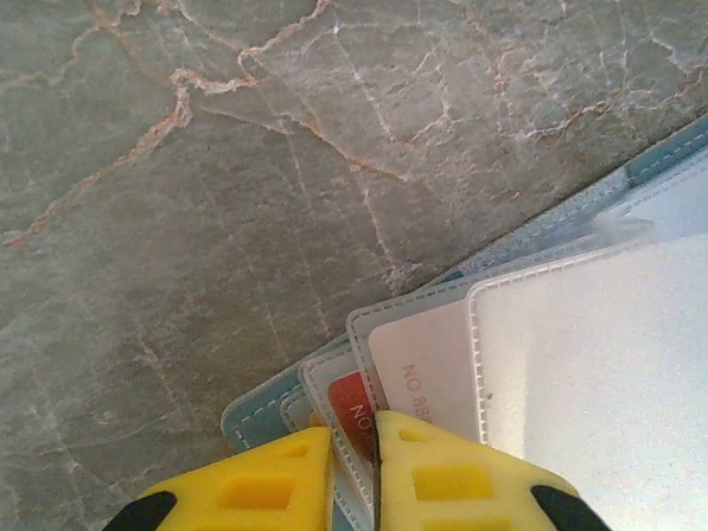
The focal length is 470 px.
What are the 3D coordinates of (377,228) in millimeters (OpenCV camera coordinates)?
(5, -8, 94)

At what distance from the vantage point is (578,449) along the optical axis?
0.104m

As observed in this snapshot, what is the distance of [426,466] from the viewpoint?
2.78 inches

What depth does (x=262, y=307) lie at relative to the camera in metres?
0.092

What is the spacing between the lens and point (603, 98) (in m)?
0.099

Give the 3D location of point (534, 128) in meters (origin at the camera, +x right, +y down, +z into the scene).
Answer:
(0.038, -0.029, 0.097)

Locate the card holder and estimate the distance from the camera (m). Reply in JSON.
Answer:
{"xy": [249, 422], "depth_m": 0.096}

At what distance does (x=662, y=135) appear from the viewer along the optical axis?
0.341ft

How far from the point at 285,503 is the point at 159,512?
17 mm

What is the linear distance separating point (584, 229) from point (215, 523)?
0.293 ft

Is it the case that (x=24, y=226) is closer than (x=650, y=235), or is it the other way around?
(x=24, y=226)

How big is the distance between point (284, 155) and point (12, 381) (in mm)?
66

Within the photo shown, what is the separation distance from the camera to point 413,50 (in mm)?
89

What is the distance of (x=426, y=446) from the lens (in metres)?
0.076

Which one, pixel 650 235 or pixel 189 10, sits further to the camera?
pixel 650 235

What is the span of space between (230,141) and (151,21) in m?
0.024

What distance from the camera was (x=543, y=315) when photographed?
0.318 ft
